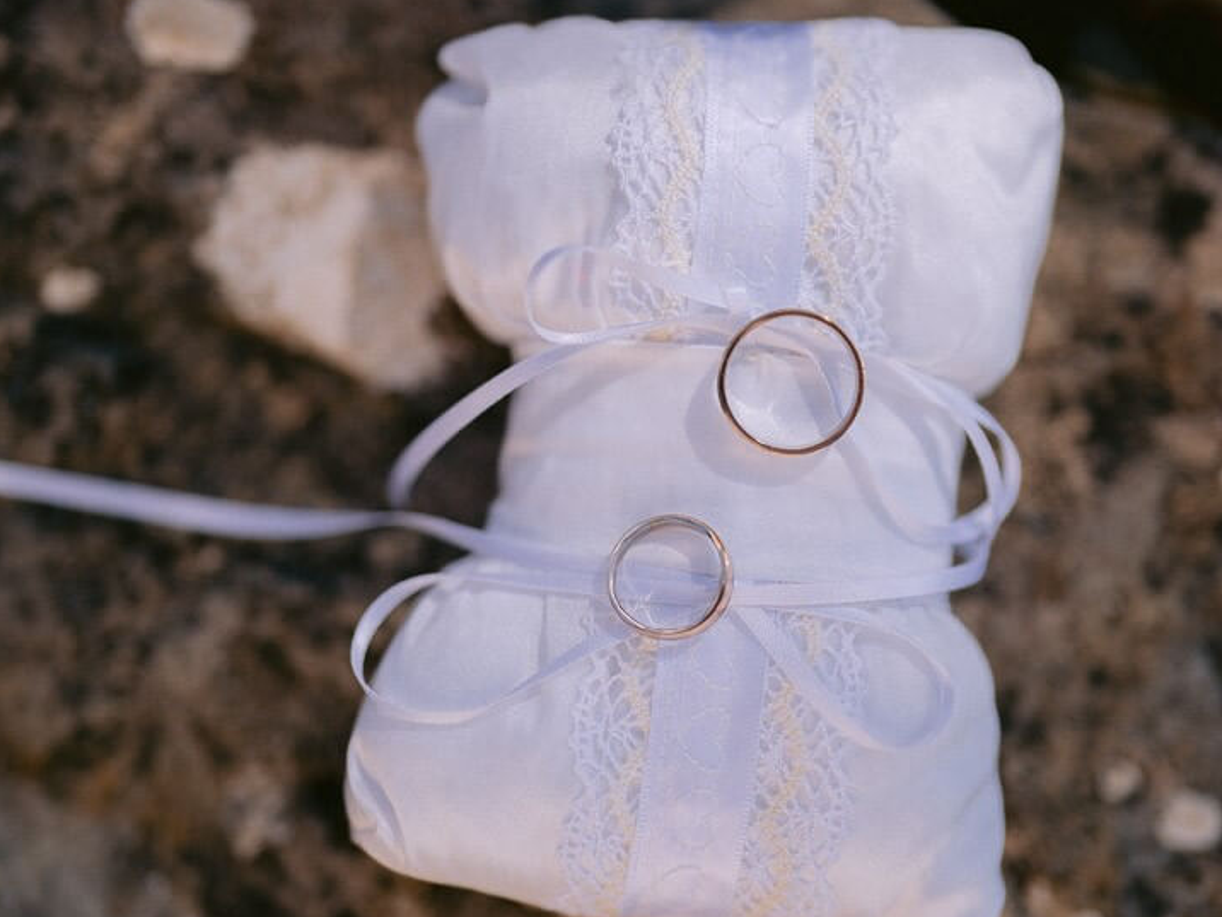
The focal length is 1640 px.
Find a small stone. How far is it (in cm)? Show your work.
Location: (331, 260)
Edges: (234, 163), (441, 367)
Span in the image = sqrt((441 - 234)^2 + (367 - 163)^2) = 291 px
Real span ≈ 4.8 cm
Distance = focal length * real span / span in the image = 1640 * 4.8 / 291 = 27.1 cm
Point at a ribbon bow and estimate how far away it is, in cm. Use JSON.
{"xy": [519, 550], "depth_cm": 23.8}
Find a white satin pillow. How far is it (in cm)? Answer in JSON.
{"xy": [642, 438], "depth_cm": 23.5}
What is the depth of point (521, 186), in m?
0.235
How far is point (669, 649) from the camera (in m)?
0.229
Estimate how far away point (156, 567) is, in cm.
26.6
